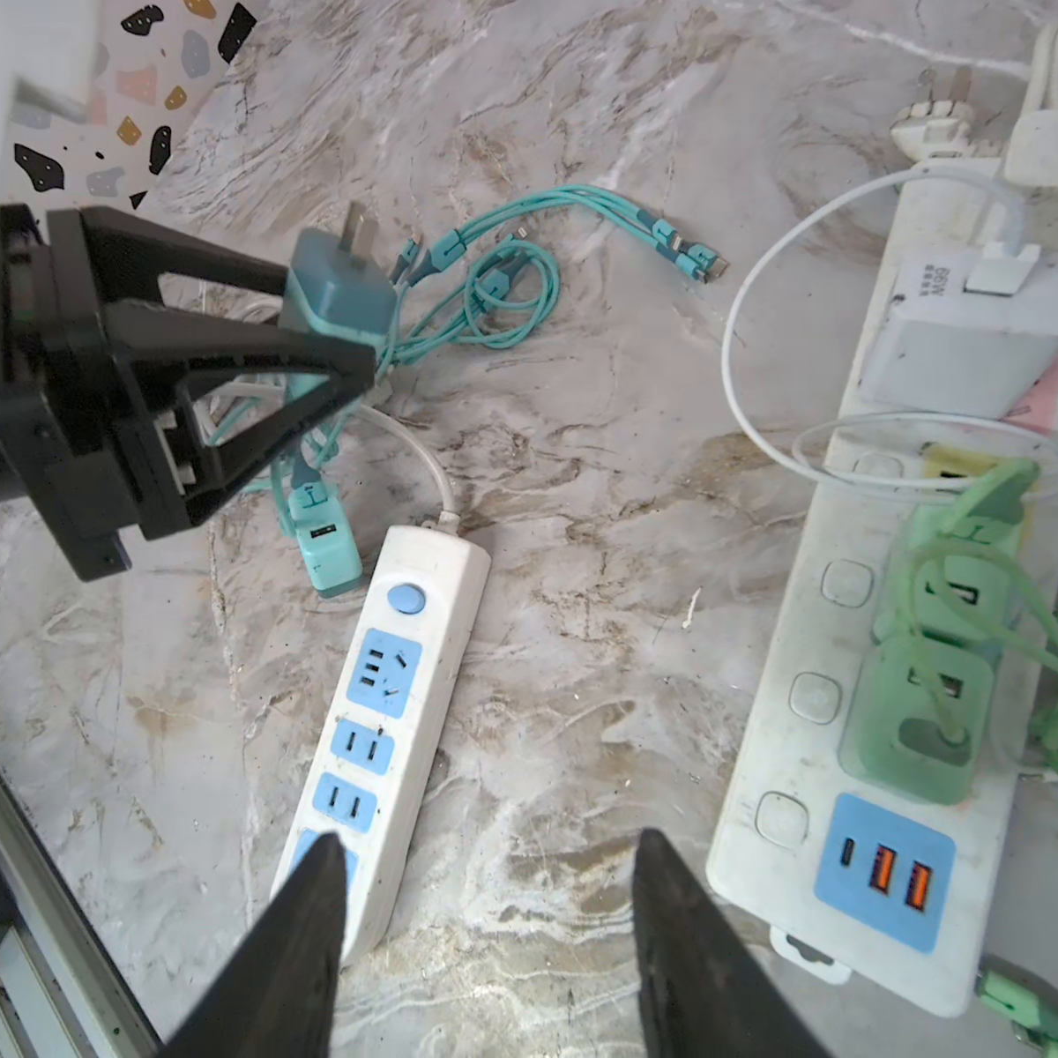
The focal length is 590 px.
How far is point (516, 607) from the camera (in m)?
0.301
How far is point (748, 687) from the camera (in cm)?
25.1
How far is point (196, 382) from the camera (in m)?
0.177
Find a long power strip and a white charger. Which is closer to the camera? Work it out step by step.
Long power strip: pixel (369, 773), depth ≈ 27.2 cm
White charger: pixel (963, 346), depth ≈ 19.2 cm
Compare the depths: 19.2 < 27.2
Closer: white charger
